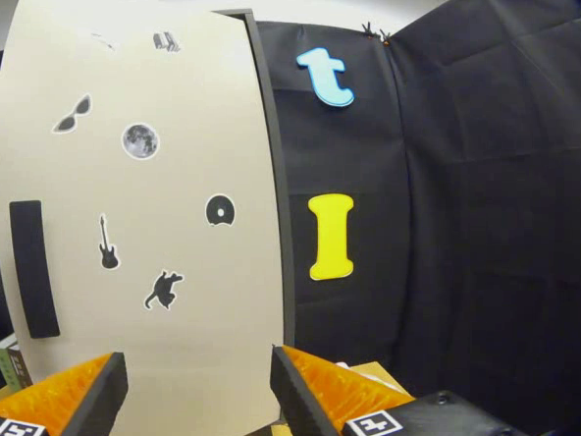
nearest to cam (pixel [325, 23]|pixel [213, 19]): Pixel [213, 19].
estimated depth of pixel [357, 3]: 113.0 cm.
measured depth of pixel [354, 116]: 103.3 cm.
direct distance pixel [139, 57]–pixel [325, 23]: 108.7 cm.
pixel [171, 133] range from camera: 31.3 cm.
